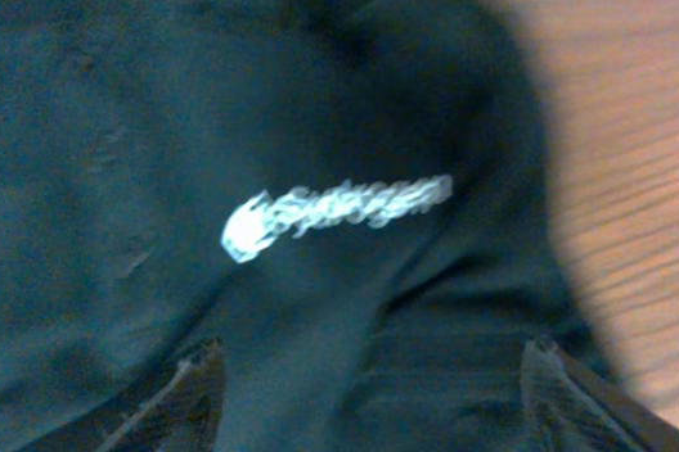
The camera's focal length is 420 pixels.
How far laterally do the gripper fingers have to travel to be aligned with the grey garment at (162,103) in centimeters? left 9.3
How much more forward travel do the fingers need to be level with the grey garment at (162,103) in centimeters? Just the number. 11.5
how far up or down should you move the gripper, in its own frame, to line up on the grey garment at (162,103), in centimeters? up 4.2
